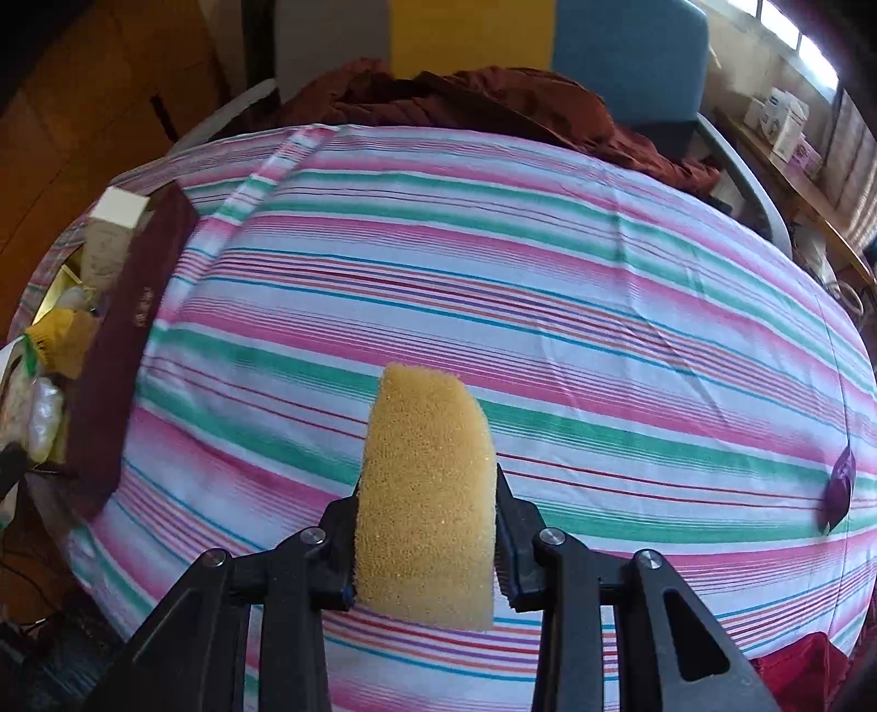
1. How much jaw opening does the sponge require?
34 mm
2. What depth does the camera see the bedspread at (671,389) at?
164 mm
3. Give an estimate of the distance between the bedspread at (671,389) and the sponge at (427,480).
168 mm
